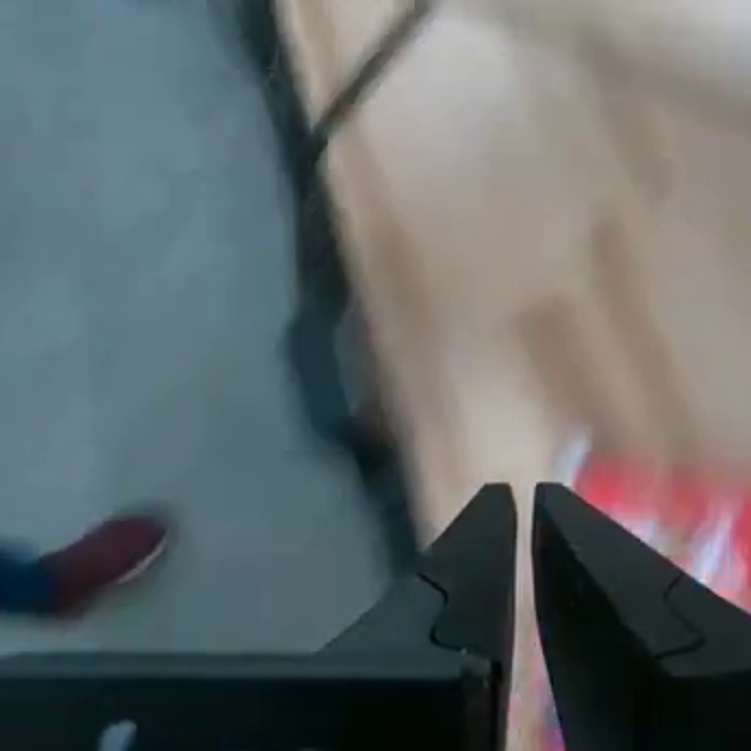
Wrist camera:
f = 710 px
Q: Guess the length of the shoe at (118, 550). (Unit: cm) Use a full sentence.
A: Along its longest axis, the shoe at (118, 550) measures 17.9 centimetres.
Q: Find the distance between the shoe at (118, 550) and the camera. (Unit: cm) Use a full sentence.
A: The camera's distance to the shoe at (118, 550) comes out to 106.3 centimetres.
